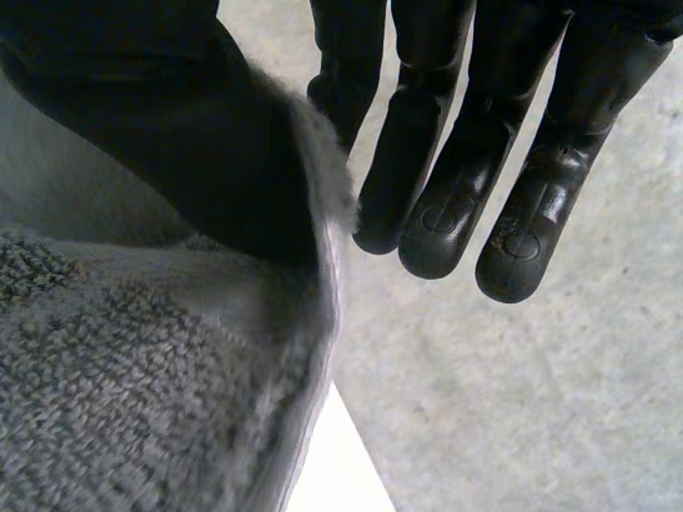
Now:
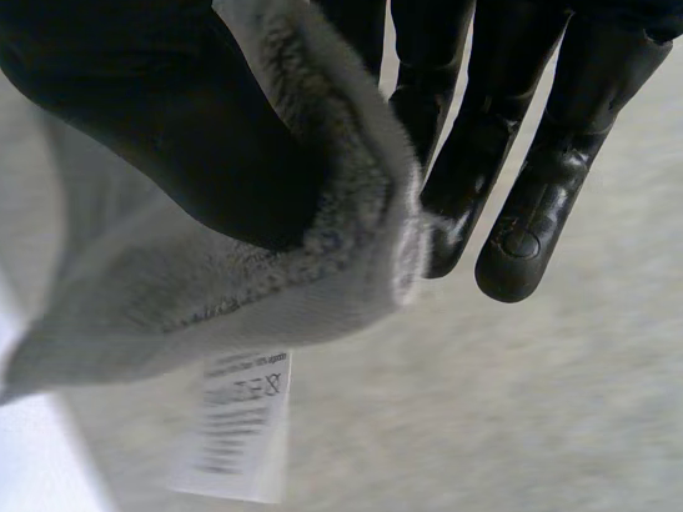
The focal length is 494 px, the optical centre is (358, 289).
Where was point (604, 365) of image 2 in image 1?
out of view
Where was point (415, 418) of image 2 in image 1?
[662, 420]
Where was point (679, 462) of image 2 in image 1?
out of view
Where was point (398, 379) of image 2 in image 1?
[645, 382]
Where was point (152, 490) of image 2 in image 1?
[429, 457]
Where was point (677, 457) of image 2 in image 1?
out of view
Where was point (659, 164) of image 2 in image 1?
out of view
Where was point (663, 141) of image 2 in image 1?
out of view
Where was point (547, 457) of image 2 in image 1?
out of view
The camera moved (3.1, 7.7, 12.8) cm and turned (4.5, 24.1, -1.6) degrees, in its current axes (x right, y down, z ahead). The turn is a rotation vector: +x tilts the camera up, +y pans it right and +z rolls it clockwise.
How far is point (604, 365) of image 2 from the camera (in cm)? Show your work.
In image 1: out of view, so can't triangulate
Depth by eye ~ 64.7 cm
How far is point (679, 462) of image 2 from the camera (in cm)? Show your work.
In image 1: out of view, so can't triangulate
Depth by eye ~ 66.5 cm
